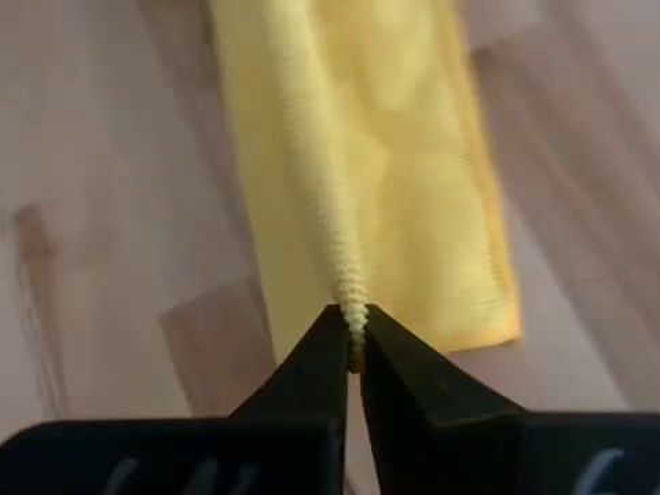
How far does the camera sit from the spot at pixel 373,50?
Somewhere near 16.3 centimeters.
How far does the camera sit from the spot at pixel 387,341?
Somewhere near 8.4 centimeters.
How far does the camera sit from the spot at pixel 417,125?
Somewhere near 16.0 centimeters.
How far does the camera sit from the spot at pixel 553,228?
Somewhere near 15.5 centimeters.
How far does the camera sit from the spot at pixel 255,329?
Somewhere near 15.6 centimeters.
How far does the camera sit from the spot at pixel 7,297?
Somewhere near 16.5 centimeters.
